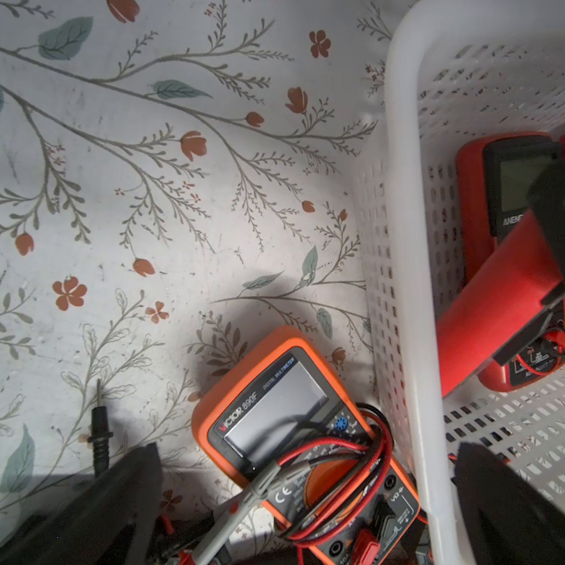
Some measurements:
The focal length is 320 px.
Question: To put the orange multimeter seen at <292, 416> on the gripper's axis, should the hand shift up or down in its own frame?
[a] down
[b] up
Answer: a

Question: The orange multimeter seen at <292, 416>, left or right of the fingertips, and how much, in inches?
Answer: left 0.3 inches

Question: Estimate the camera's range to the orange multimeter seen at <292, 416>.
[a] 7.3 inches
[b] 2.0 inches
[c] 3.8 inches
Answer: a

